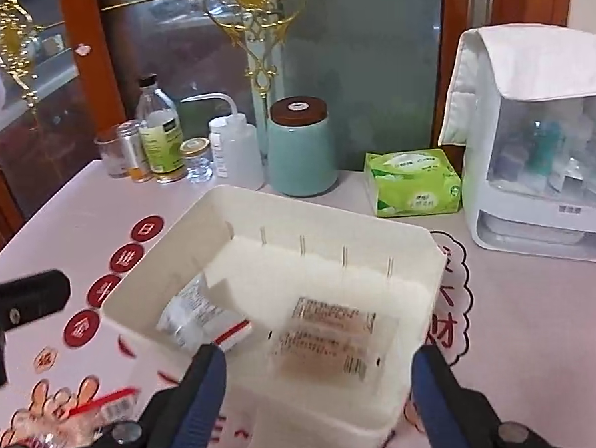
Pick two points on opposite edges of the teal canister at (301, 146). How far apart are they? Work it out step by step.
Real size ≈ 10.2 cm
Edge pixels: (267, 150), (333, 143)
Size in the image = √((333 − 267)² + (150 − 143)²) = 66 px
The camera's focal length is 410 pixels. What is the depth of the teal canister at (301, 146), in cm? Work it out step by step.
Depth = focal length × real size / size in the image = 410 × 10.2 / 66 = 63.4 cm
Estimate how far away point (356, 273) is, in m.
0.52
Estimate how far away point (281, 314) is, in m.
0.48
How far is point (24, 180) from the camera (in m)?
1.01
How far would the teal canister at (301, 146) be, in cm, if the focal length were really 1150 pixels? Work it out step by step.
Depth = focal length × real size / size in the image = 1150 × 10.2 / 66 = 177.7 cm
